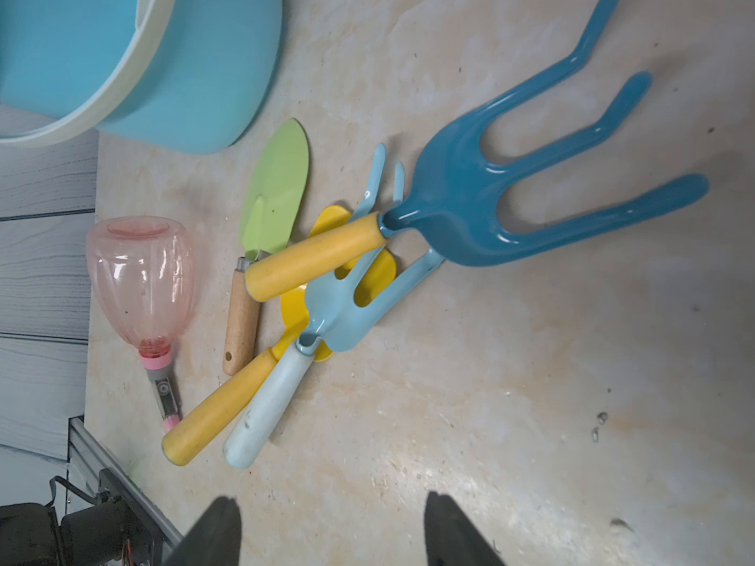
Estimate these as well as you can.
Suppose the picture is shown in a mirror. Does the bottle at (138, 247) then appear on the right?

yes

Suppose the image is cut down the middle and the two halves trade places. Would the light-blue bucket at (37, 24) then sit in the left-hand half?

no

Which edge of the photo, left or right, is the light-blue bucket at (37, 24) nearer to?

left

